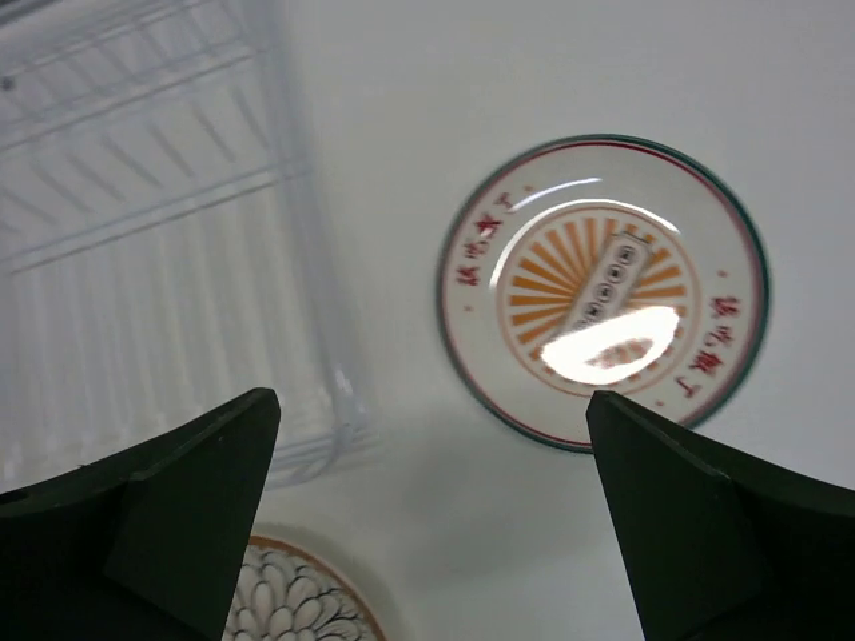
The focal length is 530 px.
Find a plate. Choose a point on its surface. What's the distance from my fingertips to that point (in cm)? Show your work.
Where the fingertips would meet: pixel (427, 403), depth ≈ 14.9 cm
Plate: pixel (604, 263), depth ≈ 34.3 cm
Ahead = object depth - fingertip depth = 34.3 - 14.9 = 19.4 cm
Right of the fingertips ≈ 11.2 cm
Down from the fingertips ≈ -6.3 cm
Distance = sqrt(ahead^2 + right^2 + down^2) = sqrt(19.4^2 + 11.2^2 + (-6.3)^2) = 23.3 cm
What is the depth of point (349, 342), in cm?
36.8
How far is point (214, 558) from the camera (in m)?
0.108
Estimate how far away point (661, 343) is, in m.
0.331
